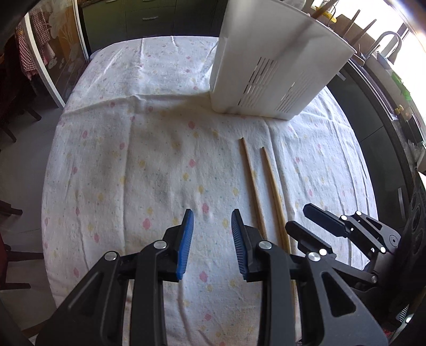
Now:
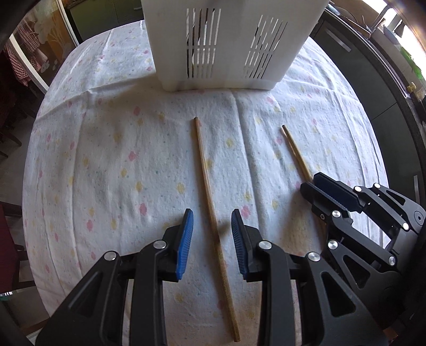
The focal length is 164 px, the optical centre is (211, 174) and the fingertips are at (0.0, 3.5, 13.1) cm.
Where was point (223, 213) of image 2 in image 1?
[265, 211]
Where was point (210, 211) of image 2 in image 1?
[258, 209]
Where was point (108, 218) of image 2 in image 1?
[169, 216]
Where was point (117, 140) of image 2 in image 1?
[176, 148]
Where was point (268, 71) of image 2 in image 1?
[293, 108]
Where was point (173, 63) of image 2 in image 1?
[231, 92]
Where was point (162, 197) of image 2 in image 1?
[221, 198]
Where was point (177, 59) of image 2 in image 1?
[236, 90]
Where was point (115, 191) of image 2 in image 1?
[177, 192]
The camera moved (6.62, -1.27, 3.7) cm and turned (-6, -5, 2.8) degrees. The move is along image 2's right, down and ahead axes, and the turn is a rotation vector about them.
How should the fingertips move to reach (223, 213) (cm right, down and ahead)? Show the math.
In image 1: (265, 211)
Lens distortion: small
Corrected for the turn = (265, 211) rotated by (6, 5, -2.8) degrees = (282, 191)
Parallax in x = 282 - 223 = 59 px
Pixels from centre = 282 - 211 = 71 px
Depth = (focal length × move right - pixels from centre × move ahead) / parallax = (164 × 6.62 - 71 × 3.7) / 59 = (1085.68 - 262.7) / 59 = 822.98 / 59 = 13.9 cm
Right of the camera = (x - centre x) × depth / focal length = (223 - 211) × 13.9 / 164 = 1.0 cm
Down from the camera = (y - centre y) × depth / focal length = (213 - 174) × 13.9 / 164 = 3.3 cm
From the fingertips = (right, down, depth) - fingertips = (1.0, 3.3, 13.9) - (0.0, 3.5, 13.1) = (1.0, -0.2, 0.8) cm
If I closed now, would that point be between the fingertips? maybe
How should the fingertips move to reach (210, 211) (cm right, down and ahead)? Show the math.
In image 1: (258, 209)
Lens distortion: small
Corrected for the turn = (258, 209) rotated by (6, 5, -2.8) degrees = (274, 189)
Parallax in x = 274 - 210 = 64 px
Pixels from centre = 274 - 211 = 63 px
Depth = (focal length × move right - pixels from centre × move ahead) / parallax = (164 × 6.62 - 63 × 3.7) / 64 = (1085.68 - 233.1) / 64 = 852.58 / 64 = 13.3 cm
Right of the camera = (x - centre x) × depth / focal length = (210 - 211) × 13.3 / 164 = -0.1 cm
Down from the camera = (y - centre y) × depth / focal length = (211 - 174) × 13.3 / 164 = 3.0 cm
From the fingertips = (right, down, depth) - fingertips = (-0.1, 3.0, 13.3) - (0.0, 3.5, 13.1) = (-0.1, -0.5, 0.2) cm
If I closed now, would that point be between the fingertips? yes
